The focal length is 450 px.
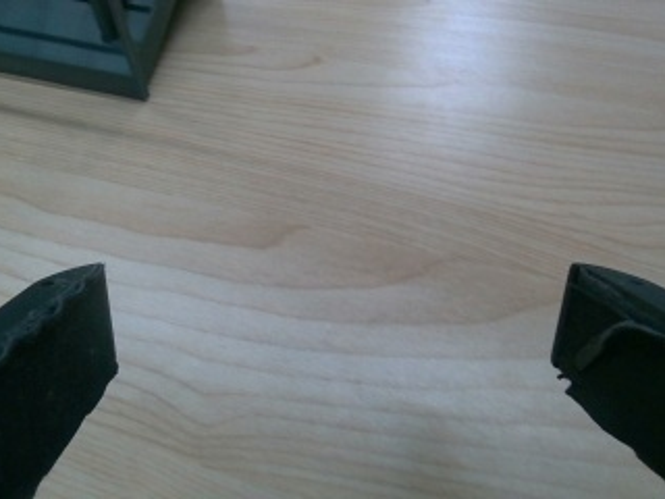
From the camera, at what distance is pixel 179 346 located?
142mm

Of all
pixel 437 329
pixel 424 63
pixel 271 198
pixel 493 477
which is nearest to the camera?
pixel 493 477

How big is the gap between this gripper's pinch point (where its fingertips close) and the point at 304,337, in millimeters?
41

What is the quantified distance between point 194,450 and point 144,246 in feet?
0.24

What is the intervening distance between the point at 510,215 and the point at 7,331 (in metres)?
0.16

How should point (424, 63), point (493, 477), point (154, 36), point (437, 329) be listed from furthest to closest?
point (424, 63)
point (154, 36)
point (437, 329)
point (493, 477)

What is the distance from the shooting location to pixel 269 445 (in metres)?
0.13

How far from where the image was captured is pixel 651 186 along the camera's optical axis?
186 mm

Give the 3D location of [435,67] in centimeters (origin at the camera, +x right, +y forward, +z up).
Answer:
(4.8, 21.8, 8.6)

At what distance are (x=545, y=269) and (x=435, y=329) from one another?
1.86 inches

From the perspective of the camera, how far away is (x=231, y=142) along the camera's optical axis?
18.7 centimetres

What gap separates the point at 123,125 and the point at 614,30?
243 mm

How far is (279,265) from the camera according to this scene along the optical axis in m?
0.16

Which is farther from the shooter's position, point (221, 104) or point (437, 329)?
point (221, 104)

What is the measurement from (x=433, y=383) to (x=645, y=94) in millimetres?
171

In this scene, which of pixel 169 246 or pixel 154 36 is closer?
pixel 169 246

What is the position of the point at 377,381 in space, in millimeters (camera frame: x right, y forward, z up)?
(13, 140, -41)

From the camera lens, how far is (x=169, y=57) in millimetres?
214

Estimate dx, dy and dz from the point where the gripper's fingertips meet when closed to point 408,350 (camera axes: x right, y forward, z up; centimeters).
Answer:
(2.5, 3.3, -2.6)

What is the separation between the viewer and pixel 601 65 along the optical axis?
0.22 metres

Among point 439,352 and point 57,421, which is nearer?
point 57,421

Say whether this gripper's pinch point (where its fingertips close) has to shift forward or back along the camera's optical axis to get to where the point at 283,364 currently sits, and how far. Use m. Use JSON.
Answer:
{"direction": "forward", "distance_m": 0.028}

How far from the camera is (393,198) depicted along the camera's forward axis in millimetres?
176

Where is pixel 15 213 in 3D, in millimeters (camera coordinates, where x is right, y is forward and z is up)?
(-122, 163, 14)

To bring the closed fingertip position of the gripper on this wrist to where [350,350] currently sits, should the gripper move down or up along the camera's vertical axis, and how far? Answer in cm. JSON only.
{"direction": "down", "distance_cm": 2.6}

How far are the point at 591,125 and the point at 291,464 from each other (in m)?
0.18

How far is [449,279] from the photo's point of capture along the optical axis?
0.523ft
